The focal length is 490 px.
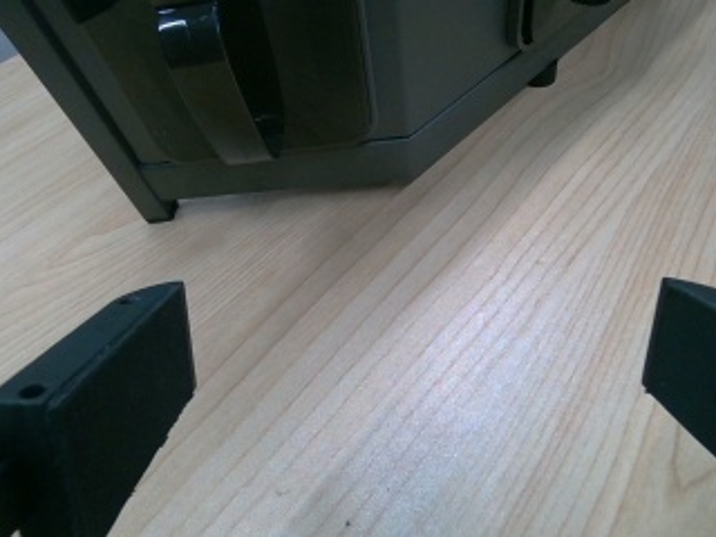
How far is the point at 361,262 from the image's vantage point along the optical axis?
5.84 inches

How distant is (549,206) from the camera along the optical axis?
5.93 inches

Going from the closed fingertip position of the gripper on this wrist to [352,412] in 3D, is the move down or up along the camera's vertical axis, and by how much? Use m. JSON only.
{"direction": "down", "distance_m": 0.028}

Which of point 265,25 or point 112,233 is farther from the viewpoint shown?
point 112,233

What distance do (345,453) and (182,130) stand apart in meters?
0.095

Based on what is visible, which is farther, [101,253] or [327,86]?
[101,253]

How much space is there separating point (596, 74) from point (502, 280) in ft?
0.358

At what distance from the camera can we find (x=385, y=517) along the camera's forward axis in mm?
103

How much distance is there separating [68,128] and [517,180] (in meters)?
0.201

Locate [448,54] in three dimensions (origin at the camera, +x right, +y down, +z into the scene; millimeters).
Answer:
(26, -61, 138)

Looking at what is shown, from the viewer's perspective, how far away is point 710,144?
0.513 feet

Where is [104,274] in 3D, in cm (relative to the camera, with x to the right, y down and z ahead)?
(-8.5, 0.2, 16.3)

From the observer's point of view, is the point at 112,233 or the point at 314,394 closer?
the point at 314,394

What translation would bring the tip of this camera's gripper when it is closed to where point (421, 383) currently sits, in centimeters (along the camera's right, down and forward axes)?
(0.5, 2.1, 0.8)

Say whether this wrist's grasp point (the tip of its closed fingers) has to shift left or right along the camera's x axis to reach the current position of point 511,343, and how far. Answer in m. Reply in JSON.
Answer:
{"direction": "right", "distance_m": 0.028}

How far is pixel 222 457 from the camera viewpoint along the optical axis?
117 mm

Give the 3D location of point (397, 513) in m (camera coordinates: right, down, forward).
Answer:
(0.008, 0.052, 0.103)

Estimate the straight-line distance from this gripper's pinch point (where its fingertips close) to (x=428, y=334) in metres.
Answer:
0.020

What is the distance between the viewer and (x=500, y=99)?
174 millimetres

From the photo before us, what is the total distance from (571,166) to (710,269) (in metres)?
0.052

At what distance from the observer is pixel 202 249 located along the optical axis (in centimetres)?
16.3

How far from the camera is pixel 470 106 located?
0.529 ft

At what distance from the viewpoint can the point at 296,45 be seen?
11.8cm

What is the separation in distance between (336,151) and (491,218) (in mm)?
52

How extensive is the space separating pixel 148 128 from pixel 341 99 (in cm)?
5.4
